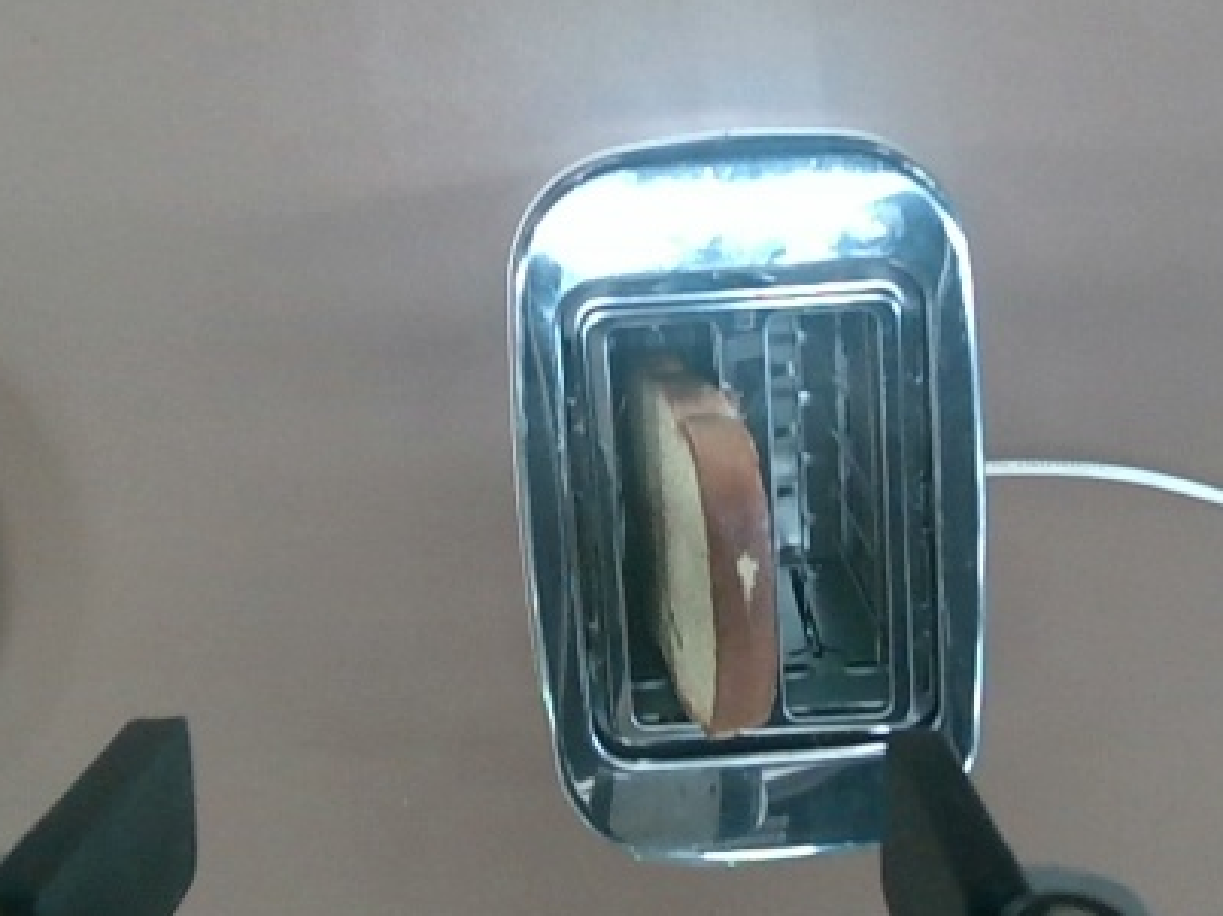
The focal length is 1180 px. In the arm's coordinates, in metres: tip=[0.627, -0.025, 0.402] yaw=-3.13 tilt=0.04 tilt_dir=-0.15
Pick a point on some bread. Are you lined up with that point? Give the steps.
Bread: pixel (699, 471)
Where the gripper would land: (618, 430)
Error right in the image ≈ 0.026 m
Error up in the image ≈ -0.003 m
Image right, in the arm's axes = (cos(yaw), sin(yaw)) = (cos(-3.13), sin(-3.13)) = (-1.000, -0.012)
Image up, in the arm's axes = (-sin(yaw), cos(yaw)) = (0.012, -1.000)
Move = error right * image right + error up * image up = 0.026 * (-1.000, -0.012) + (-0.003) * (0.012, -1.000) = (-0.026, 0.003) m
Target = tip + move = (0.627, -0.025) + (-0.026, 0.003) = (0.601, -0.022) m
Length of the move = sqrt((-0.026)^2 + 0.003^2) = 0.026 m
Lined up (within 0.02 m)? 0.026 >= 0.02, so no
